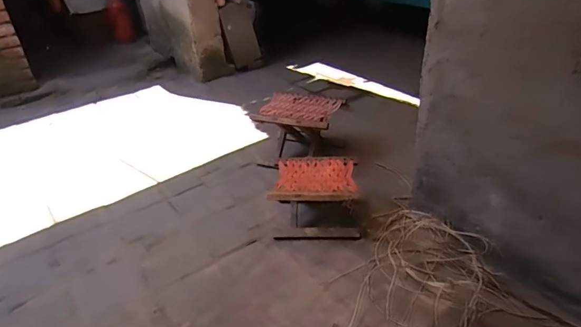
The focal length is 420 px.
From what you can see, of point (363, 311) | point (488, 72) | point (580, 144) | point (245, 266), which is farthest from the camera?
point (245, 266)

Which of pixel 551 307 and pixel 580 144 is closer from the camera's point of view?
pixel 580 144

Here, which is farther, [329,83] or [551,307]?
[329,83]

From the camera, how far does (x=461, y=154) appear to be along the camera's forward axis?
3.986ft

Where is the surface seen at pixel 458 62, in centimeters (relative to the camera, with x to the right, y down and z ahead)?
(43.3, -25.9, 107.9)

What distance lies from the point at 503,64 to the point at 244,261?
0.903m

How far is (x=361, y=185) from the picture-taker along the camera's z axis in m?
1.798

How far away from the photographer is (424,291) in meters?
1.185

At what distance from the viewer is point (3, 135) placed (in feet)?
7.529

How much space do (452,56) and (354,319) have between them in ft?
2.402

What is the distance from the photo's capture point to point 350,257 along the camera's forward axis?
1310 mm

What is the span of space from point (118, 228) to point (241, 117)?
1.145 m

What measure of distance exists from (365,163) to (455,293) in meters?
0.801

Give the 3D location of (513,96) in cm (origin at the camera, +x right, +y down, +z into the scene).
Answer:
(53.2, -16.0, 100.3)

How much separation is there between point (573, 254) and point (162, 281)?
1.115m

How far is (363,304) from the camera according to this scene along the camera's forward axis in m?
1.156

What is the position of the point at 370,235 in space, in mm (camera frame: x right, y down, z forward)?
(270, 242, 1405)

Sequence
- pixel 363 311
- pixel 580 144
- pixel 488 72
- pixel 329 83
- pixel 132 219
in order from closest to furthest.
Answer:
pixel 580 144
pixel 488 72
pixel 363 311
pixel 132 219
pixel 329 83

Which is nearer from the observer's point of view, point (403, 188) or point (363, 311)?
point (363, 311)

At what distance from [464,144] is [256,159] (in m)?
0.931

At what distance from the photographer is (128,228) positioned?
4.915 feet

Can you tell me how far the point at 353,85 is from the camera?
255.6cm

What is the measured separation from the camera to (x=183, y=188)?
5.529 feet
